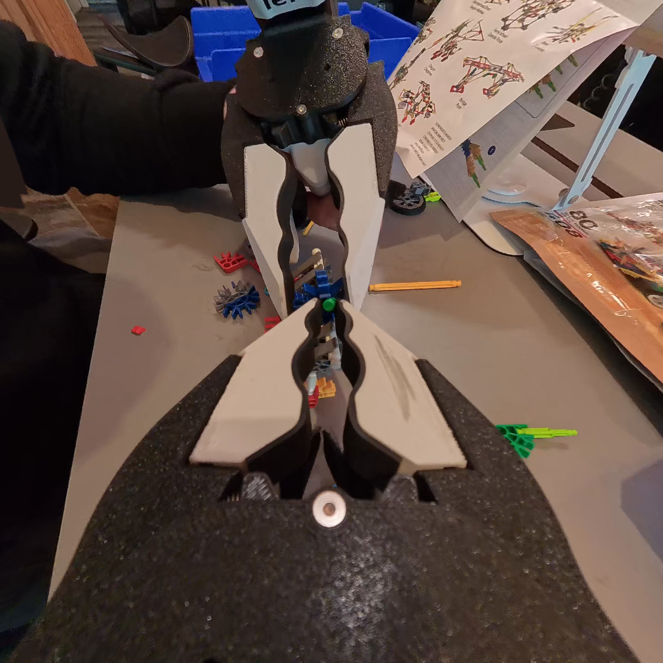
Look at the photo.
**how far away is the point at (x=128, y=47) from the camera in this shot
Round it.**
0.36 meters

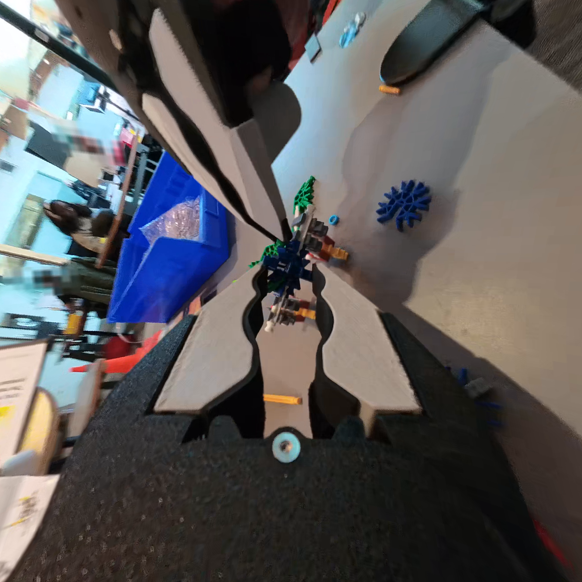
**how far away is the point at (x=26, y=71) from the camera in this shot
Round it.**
4.33 meters

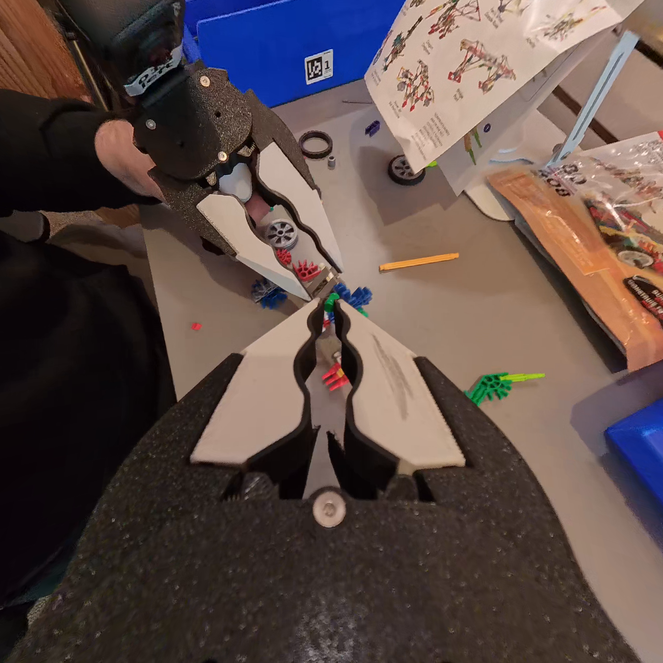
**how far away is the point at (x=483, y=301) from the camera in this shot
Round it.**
0.29 meters

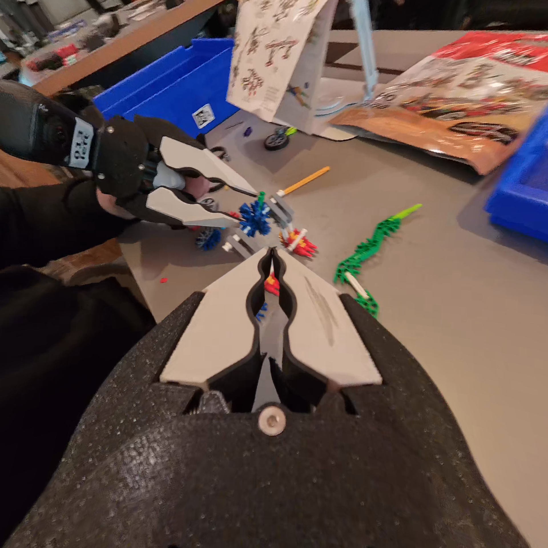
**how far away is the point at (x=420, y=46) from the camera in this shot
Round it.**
0.47 meters

